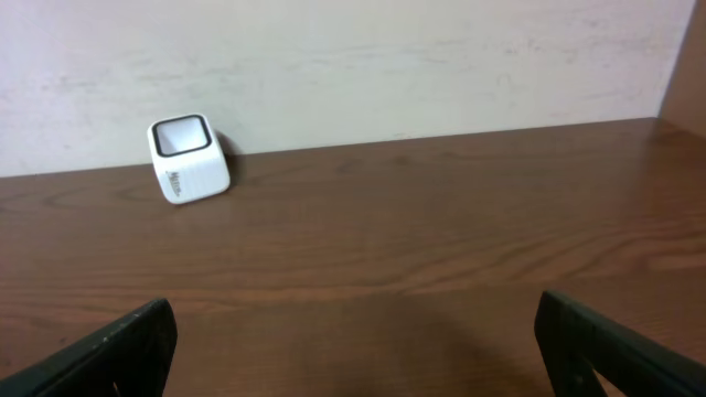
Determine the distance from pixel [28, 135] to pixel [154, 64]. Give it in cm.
Approximately 26.0 cm.
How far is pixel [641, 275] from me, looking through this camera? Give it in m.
Roughly 0.309 m from the viewpoint.
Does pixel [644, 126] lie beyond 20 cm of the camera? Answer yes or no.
yes
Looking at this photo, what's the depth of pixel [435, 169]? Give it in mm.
Its depth is about 508 mm.
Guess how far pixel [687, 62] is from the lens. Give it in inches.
It's 21.5 in away.
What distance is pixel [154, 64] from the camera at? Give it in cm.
I'd say 53.3 cm.
